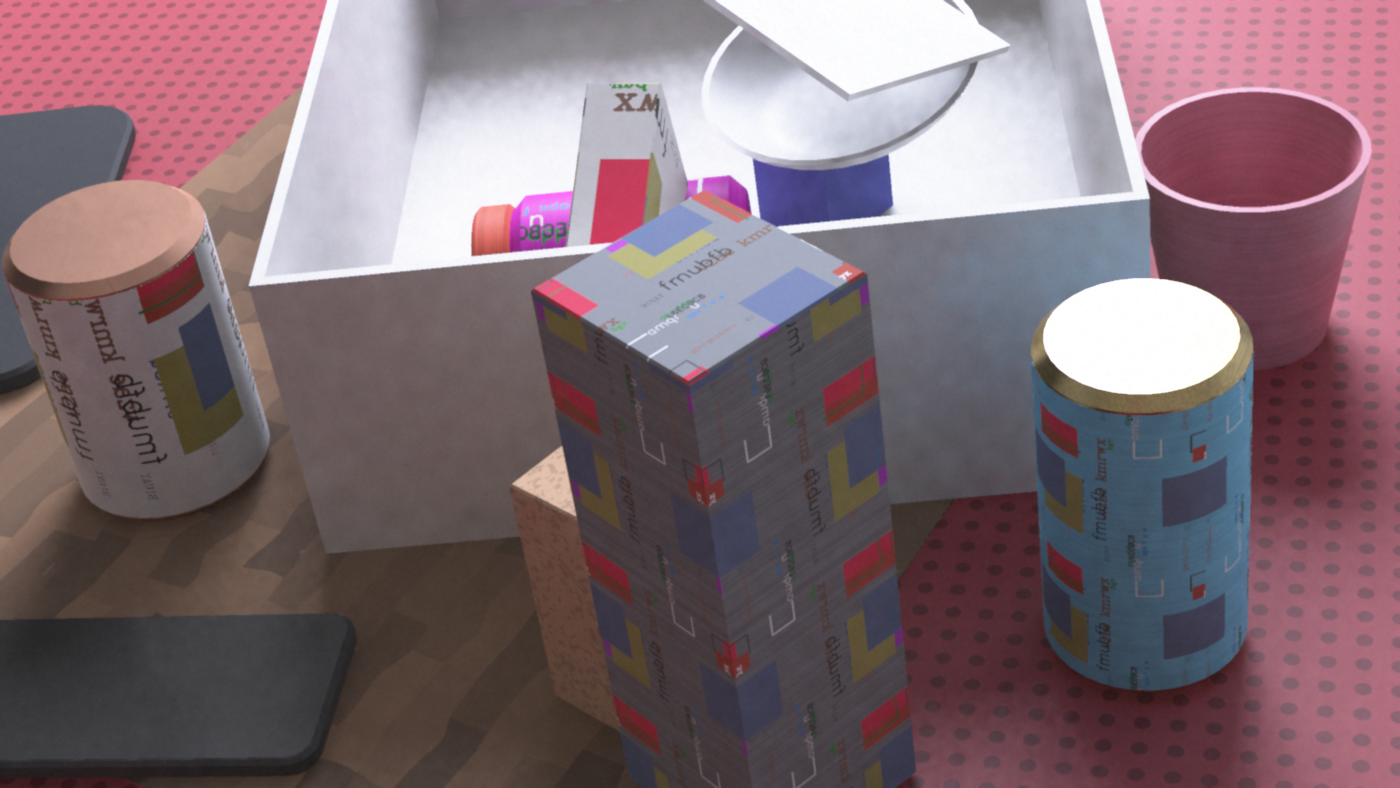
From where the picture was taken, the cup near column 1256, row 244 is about 0.854 meters away.
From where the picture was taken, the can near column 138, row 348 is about 0.857 meters away.
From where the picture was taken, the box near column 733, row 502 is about 0.644 meters away.
